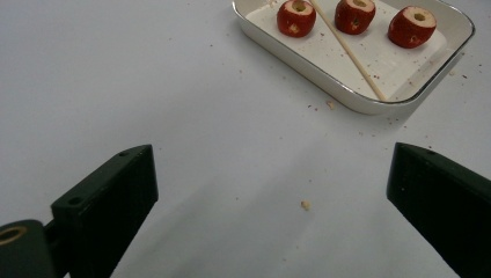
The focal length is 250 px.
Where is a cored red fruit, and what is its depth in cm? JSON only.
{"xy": [295, 15], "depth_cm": 18.2}
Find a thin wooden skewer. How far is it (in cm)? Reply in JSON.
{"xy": [349, 50], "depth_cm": 18.9}
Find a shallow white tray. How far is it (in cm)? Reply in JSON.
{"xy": [407, 71], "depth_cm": 18.3}
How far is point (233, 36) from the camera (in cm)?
19.7
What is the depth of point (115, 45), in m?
0.183
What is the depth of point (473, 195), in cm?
6.0
